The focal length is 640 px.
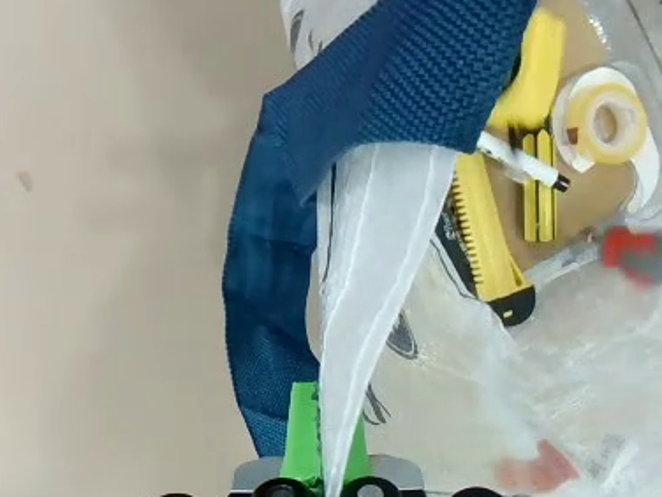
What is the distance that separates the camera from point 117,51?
0.35 m

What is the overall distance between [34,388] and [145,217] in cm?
13.5

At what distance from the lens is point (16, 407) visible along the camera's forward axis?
37.2 centimetres

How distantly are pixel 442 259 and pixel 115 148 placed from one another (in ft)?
0.65

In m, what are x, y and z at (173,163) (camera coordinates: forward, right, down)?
(0.358, -0.090, -0.050)

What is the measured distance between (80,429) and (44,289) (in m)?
0.09

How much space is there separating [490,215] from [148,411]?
236mm

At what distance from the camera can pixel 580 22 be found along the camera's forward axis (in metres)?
0.35

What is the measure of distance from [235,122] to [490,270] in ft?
0.54

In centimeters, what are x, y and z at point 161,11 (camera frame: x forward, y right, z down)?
(34.5, -9.8, -13.8)

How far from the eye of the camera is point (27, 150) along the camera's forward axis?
35.1 cm

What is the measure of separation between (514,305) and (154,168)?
8.70 inches

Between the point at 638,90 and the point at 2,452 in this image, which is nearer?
the point at 638,90

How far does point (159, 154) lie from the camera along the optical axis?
0.36 m

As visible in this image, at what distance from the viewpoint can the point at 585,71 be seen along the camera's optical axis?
0.35 meters

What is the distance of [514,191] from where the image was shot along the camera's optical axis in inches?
13.84

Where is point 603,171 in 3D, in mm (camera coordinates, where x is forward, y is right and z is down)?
(346, 157, -45)

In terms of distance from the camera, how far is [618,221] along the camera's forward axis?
0.35 metres

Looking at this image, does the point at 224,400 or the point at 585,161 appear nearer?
the point at 585,161

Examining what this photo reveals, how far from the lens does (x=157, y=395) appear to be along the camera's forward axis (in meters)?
0.38
